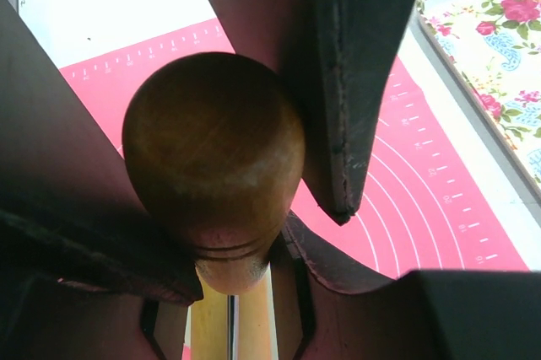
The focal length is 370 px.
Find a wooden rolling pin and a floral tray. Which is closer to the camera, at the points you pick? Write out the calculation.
Wooden rolling pin: at (214, 137), depth ≈ 5.2 cm
Floral tray: at (512, 19), depth ≈ 26.7 cm
Compare the depths: 5.2 < 26.7
Answer: wooden rolling pin
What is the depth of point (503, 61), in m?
0.255
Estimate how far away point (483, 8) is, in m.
0.275
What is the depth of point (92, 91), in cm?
29.7
